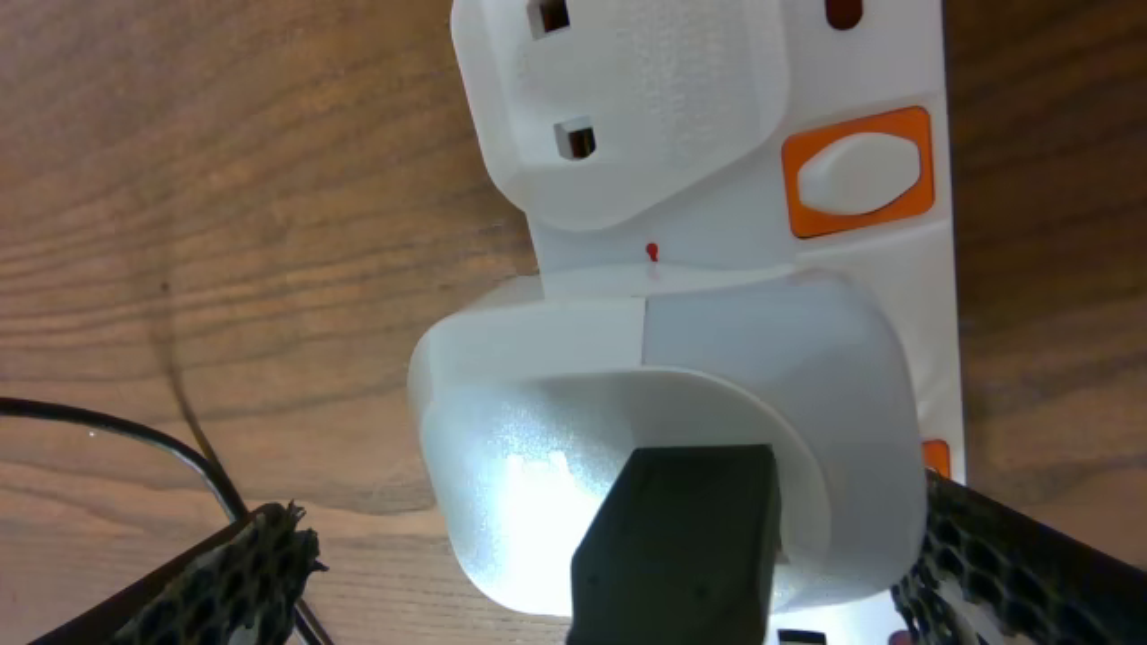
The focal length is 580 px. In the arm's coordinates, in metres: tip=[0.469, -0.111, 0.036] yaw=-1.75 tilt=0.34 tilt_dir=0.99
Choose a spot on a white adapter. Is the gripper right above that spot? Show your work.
White adapter: pixel (714, 133)
Where the gripper would land: (566, 533)
Error right in the picture: about 0.018 m
Error up in the picture: about 0.062 m
Picture right, in the arm's axes = (cos(yaw), sin(yaw)) = (cos(-1.75), sin(-1.75)) = (-0.178, -0.984)
Picture up, in the arm's axes = (-sin(yaw), cos(yaw)) = (0.984, -0.178)
Move = error right * picture right + error up * picture up = 0.018 * (-0.178, -0.984) + 0.062 * (0.984, -0.178) = (0.058, -0.029) m
Goal = tip + move = (0.469, -0.111) + (0.058, -0.029) = (0.527, -0.140) m
Length of the move = sqrt(0.058^2 + (-0.029)^2) = 0.065 m
Lined up (within 0.02 m)? 0.065 >= 0.02, so no
